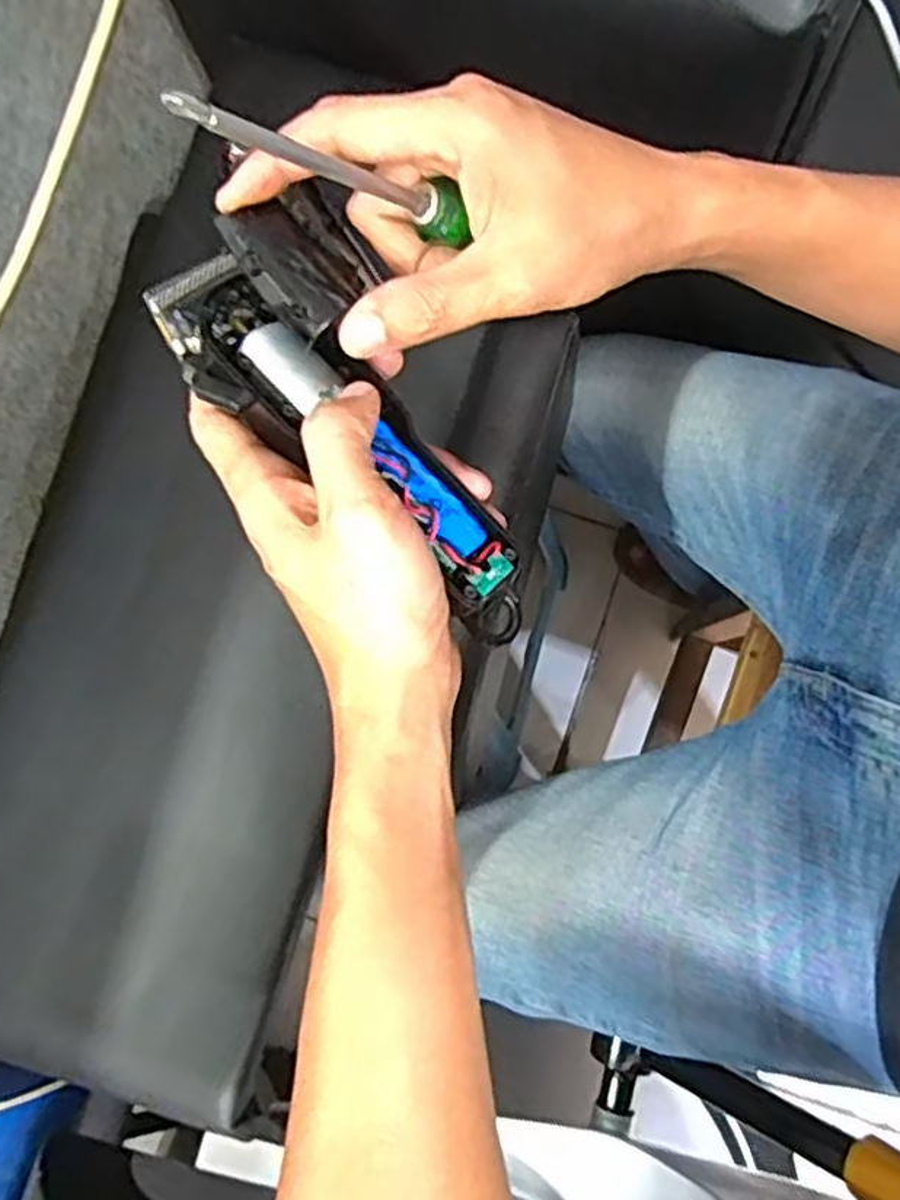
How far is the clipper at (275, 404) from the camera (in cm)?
32.5
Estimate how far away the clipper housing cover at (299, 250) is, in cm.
31.3
